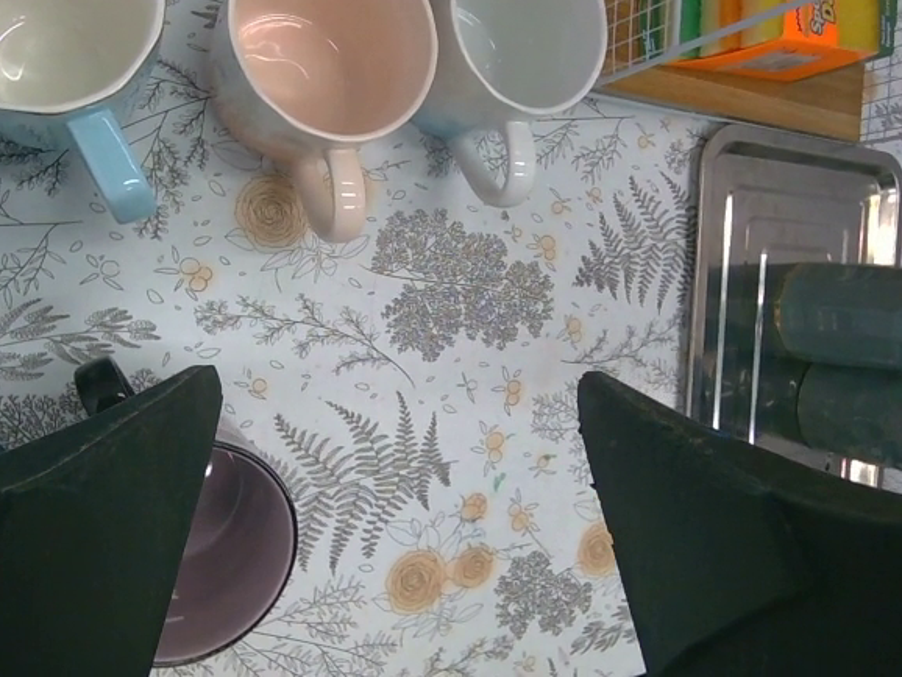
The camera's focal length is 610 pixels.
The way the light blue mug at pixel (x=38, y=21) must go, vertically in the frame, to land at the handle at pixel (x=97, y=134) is down.
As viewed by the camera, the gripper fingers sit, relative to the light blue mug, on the right.
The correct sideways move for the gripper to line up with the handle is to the left.
